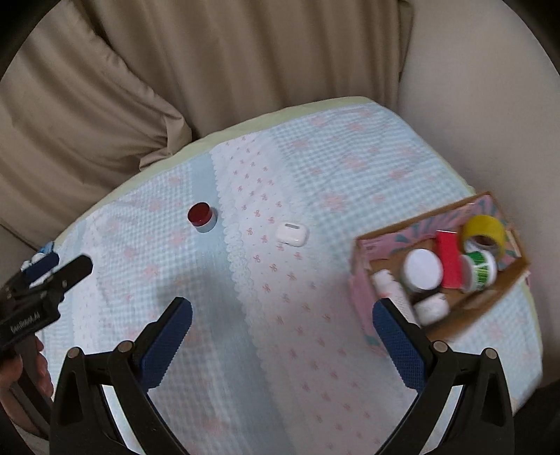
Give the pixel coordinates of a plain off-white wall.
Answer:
(490, 104)

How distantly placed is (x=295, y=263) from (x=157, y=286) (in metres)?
0.29

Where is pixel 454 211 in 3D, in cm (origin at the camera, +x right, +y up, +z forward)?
(28.4, 4.3, 26.4)

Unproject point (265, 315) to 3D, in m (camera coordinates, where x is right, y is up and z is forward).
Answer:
(-0.025, -0.124, 0.331)

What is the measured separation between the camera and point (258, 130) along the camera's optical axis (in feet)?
1.89

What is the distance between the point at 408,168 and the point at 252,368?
51.3 cm

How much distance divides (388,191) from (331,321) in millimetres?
282

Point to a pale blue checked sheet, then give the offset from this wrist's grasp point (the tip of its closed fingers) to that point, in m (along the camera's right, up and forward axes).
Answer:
(349, 167), offset (0.152, 0.192, 0.313)

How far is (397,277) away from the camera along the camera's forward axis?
1.013ft

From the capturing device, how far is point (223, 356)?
11.99 inches

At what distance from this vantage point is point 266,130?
1.822 feet

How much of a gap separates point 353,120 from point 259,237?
43.2 centimetres

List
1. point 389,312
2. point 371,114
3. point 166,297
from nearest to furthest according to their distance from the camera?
1. point 389,312
2. point 166,297
3. point 371,114

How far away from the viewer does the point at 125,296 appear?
0.39 meters

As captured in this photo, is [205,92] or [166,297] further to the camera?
[205,92]

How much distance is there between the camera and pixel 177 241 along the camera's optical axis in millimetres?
438

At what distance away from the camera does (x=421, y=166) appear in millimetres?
408

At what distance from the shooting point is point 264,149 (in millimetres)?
520

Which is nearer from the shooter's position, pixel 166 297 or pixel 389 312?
pixel 389 312
